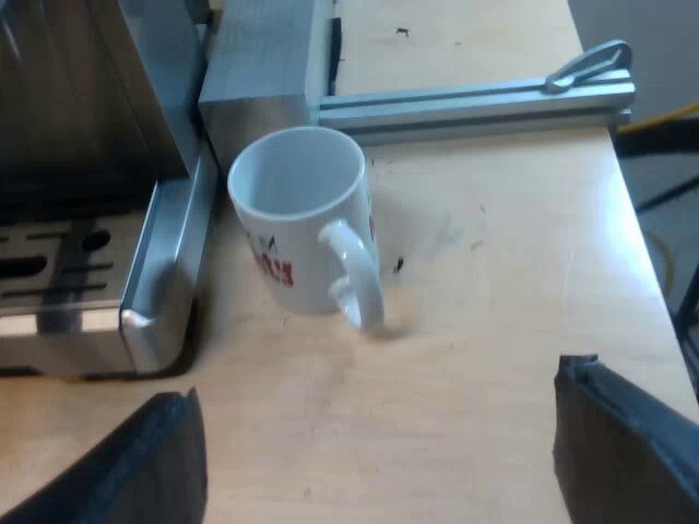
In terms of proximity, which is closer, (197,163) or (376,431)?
(376,431)

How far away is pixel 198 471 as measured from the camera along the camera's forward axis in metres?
0.106

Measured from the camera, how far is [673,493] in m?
0.076

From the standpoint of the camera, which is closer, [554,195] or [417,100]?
[554,195]

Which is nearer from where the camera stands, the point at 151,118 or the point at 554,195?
the point at 151,118

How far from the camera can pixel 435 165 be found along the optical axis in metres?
0.518

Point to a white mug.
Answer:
(300, 213)

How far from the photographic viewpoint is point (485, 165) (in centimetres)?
51.2

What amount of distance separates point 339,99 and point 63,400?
0.298 m

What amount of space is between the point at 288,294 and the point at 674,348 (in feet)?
0.764

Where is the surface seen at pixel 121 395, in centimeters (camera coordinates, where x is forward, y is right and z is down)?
(41.6, -14.7, 7.6)

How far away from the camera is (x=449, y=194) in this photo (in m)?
0.496

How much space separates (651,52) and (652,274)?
1.079m

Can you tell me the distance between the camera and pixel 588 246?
17.69 inches

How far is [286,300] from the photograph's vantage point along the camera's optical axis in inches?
17.06

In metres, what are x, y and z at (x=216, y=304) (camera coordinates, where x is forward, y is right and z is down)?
(0.455, -0.097, 0.021)

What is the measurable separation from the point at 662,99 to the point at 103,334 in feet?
4.458

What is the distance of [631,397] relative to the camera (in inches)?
3.66
